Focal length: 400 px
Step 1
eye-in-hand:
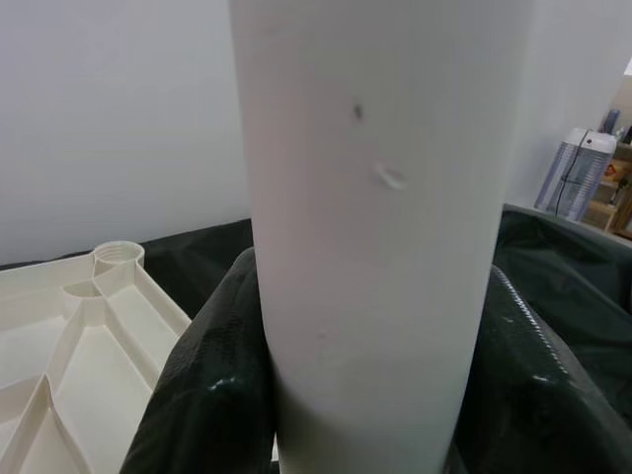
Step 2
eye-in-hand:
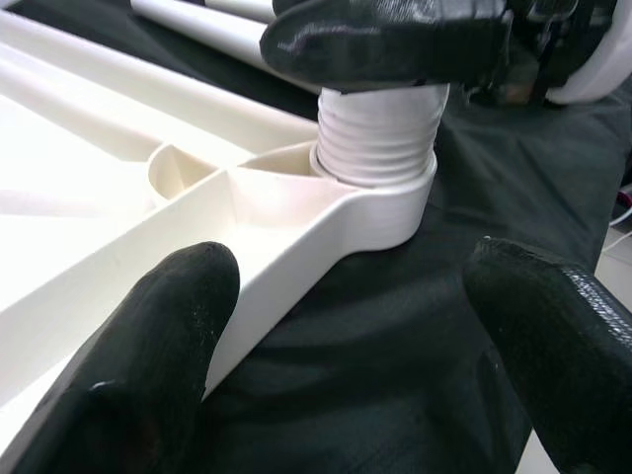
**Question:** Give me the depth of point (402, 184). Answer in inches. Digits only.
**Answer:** 6.4

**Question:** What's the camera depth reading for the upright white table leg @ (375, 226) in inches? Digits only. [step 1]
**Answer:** 2.3

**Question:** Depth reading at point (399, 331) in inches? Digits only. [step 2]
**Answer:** 5.7

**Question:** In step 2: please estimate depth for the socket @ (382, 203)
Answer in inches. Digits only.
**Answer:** 6.3

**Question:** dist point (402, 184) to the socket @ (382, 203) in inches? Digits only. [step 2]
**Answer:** 0.5

